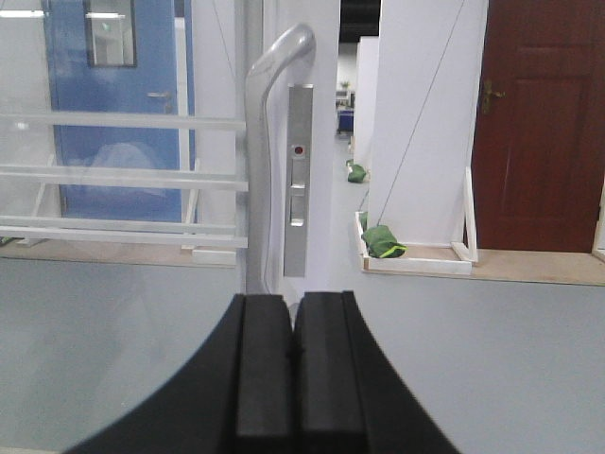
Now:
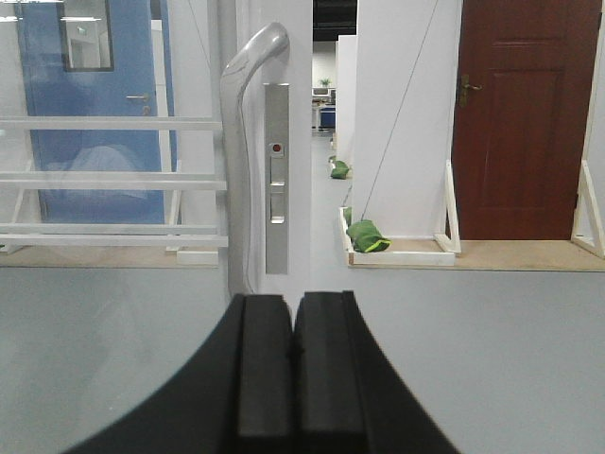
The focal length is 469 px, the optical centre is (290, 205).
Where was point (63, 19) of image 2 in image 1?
[89, 15]
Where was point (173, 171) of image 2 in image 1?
[191, 170]
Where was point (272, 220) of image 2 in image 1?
[292, 223]
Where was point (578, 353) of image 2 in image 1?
[596, 368]
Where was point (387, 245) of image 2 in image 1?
[402, 251]
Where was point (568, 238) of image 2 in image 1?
[589, 251]
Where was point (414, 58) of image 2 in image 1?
[436, 63]
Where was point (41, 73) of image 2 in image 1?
[65, 68]
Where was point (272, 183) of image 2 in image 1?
[293, 185]
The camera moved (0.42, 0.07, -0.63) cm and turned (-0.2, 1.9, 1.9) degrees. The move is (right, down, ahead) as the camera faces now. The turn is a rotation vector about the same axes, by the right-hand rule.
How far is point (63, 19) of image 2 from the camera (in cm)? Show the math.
In image 1: (89, 15)
Lens distortion: small
With the camera's turn undone = (89, 15) rotated by (0.2, -1.9, -1.9) degrees = (64, 17)
Parallax in y = 17 - 19 = -2 px, too small to triangulate
Depth ≈ 49.6 cm
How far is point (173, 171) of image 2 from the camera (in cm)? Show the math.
In image 1: (191, 170)
Lens distortion: small
With the camera's turn undone = (191, 170) rotated by (0.2, -1.9, -1.9) degrees = (173, 172)
Parallax in y = 172 - 171 = 1 px, too small to triangulate
Depth ≈ 52.8 cm
